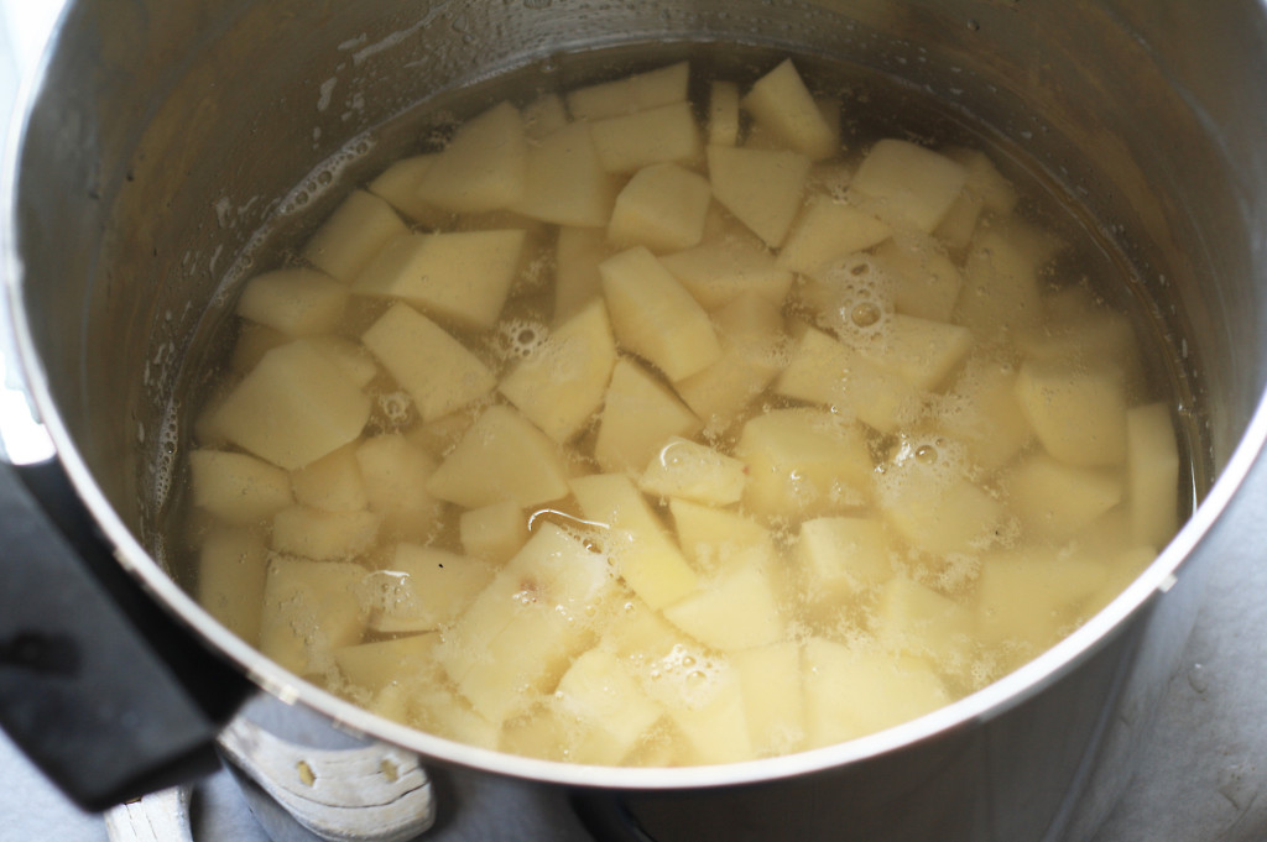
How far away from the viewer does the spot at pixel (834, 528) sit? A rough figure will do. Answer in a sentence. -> The depth of the spot at pixel (834, 528) is 32 centimeters.
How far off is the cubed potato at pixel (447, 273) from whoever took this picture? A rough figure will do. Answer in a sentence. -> The camera is separated from the cubed potato at pixel (447, 273) by 36 centimeters.
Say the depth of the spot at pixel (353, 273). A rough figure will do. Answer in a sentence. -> The z-distance from the camera to the spot at pixel (353, 273) is 36 centimeters.
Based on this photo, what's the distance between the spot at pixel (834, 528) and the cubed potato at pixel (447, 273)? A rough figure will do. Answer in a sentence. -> The straight-line distance between the spot at pixel (834, 528) and the cubed potato at pixel (447, 273) is 10 centimeters.
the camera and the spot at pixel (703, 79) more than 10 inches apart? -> Yes
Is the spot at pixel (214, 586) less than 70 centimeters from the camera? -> Yes
